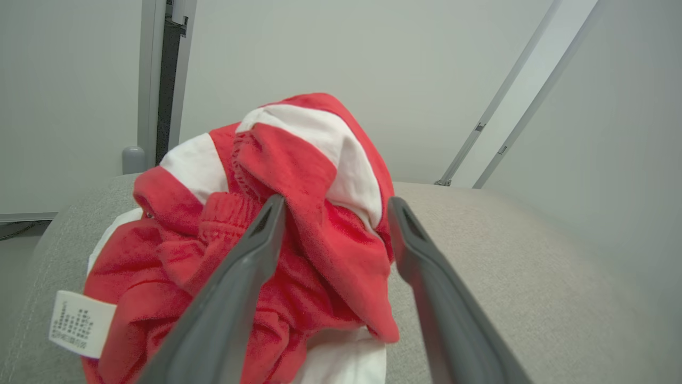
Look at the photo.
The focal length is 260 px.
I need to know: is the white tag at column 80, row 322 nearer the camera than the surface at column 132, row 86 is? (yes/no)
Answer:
Yes.
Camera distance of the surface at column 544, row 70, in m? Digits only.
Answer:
0.907
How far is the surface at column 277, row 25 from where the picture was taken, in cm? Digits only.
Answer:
50.4
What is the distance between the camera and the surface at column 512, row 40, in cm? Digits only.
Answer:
85.9
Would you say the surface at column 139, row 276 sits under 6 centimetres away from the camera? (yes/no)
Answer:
No.
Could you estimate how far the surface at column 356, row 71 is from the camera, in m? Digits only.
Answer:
0.651
